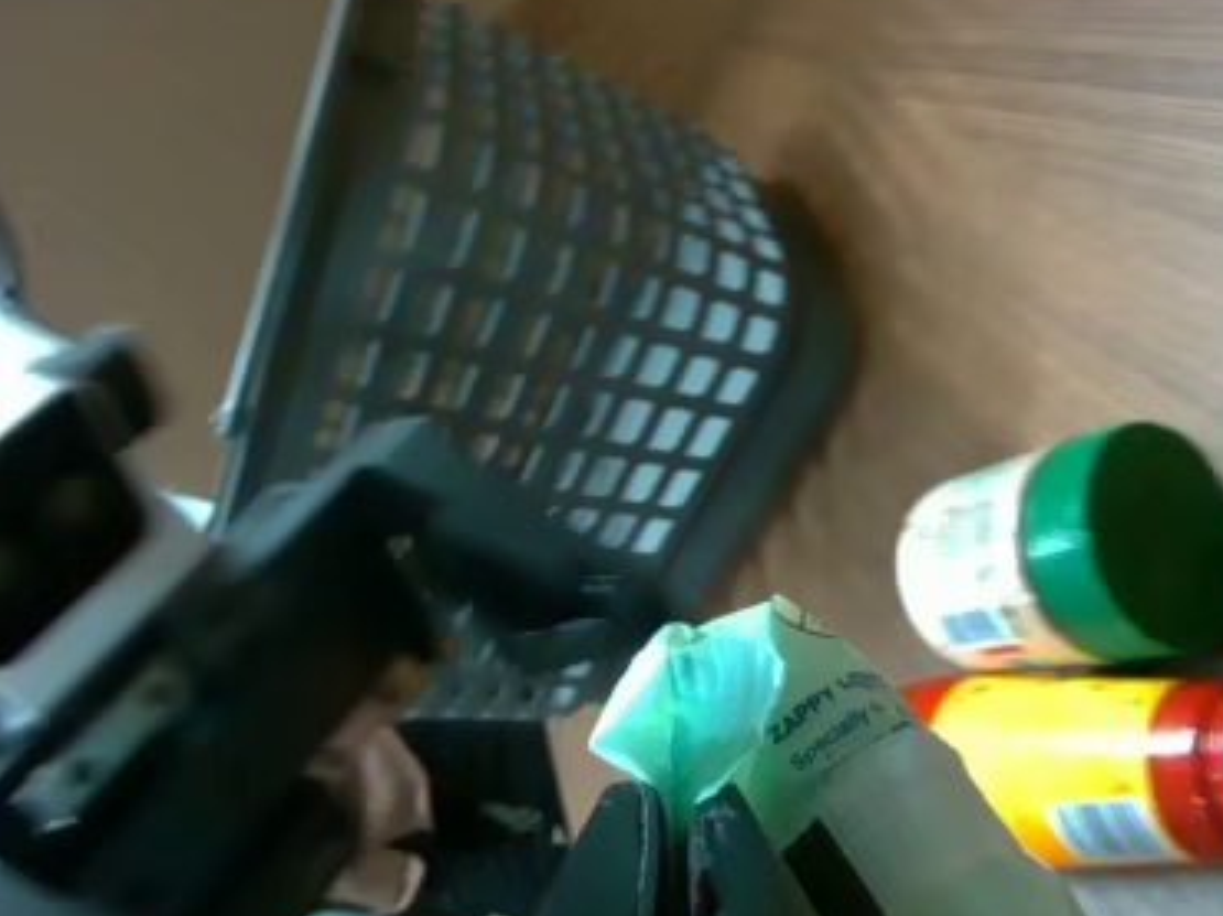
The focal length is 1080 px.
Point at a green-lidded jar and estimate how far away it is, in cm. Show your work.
Position in the image: (1075, 550)
Edge pixels: (1059, 445), (1083, 662)
Span in the image = sqrt((1083 - 1059)^2 + (662 - 445)^2) = 218 px
Actual span ≈ 6.2 cm
Distance from the camera = focal length * actual span / span in the image = 1080 * 6.2 / 218 = 30.7 cm
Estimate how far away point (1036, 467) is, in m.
0.31
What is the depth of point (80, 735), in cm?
20.8
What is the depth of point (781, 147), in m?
0.69
